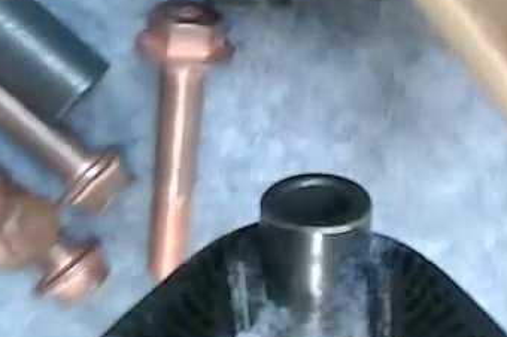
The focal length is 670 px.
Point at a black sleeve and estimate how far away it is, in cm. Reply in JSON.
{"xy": [315, 269], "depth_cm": 10.9}
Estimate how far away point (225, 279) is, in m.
0.111
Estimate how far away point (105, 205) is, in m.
0.163
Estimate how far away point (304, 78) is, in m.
0.153
